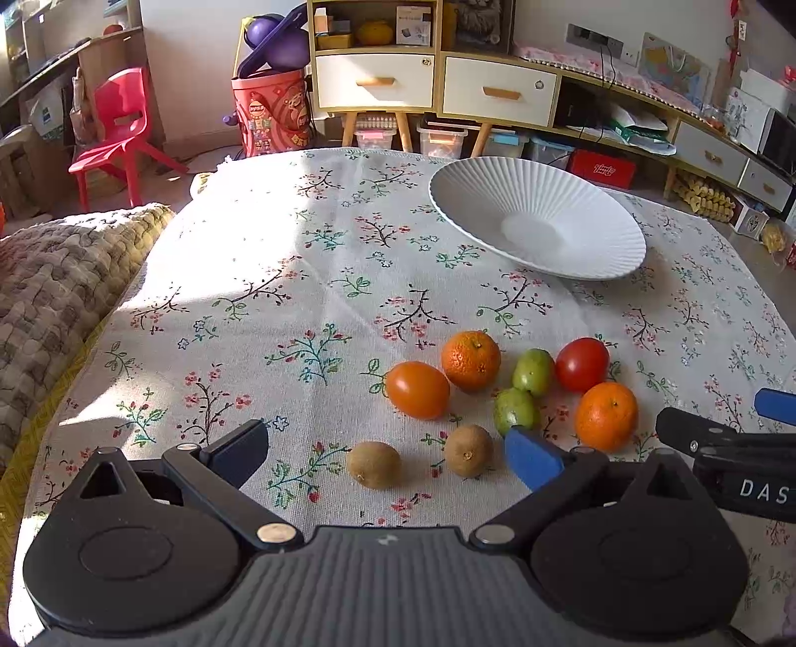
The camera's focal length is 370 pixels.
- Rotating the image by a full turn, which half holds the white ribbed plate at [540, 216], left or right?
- right
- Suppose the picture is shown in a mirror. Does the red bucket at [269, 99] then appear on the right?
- yes
